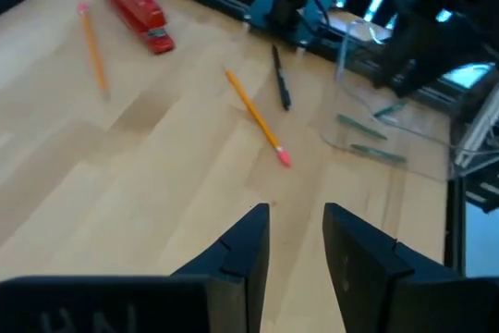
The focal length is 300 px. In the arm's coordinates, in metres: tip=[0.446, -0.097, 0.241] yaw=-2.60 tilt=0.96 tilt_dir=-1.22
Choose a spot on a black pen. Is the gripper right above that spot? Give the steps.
Black pen: pixel (281, 78)
Where the gripper would land: (218, 314)
Gap right in the picture ≈ 0.066 m
Gap up in the picture ≈ 0.345 m
Picture right, in the arm's axes = (cos(yaw), sin(yaw)) = (cos(-2.60), sin(-2.60)) = (-0.857, -0.516)
Picture up, in the arm's axes = (-sin(yaw), cos(yaw)) = (0.516, -0.857)
Move = gap right × picture right + gap up × picture up = 0.066 × (-0.857, -0.516) + 0.345 × (0.516, -0.857) = (0.121, -0.330) m
Target = tip + move = (0.446, -0.097) + (0.121, -0.330) = (0.567, -0.427) m
Length of the move = √(0.121² + (-0.330)²) = 0.351 m
Lined up (within 0.02 m)? 0.351 ≥ 0.02, so no
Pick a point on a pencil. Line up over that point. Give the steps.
Pencil: pixel (257, 117)
Where the gripper would land: (218, 314)
Gap right in the picture ≈ 0.032 m
Gap up in the picture ≈ 0.260 m
Picture right, in the arm's axes = (cos(yaw), sin(yaw)) = (cos(-2.60), sin(-2.60)) = (-0.857, -0.516)
Picture up, in the arm's axes = (-sin(yaw), cos(yaw)) = (0.516, -0.857)
Move = gap right × picture right + gap up × picture up = 0.032 × (-0.857, -0.516) + 0.260 × (0.516, -0.857) = (0.107, -0.239) m
Target = tip + move = (0.446, -0.097) + (0.107, -0.239) = (0.553, -0.336) m
Length of the move = √(0.107² + (-0.239)²) = 0.262 m
Lined up before moving (within 0.02 m)? 0.262 ≥ 0.02, so no
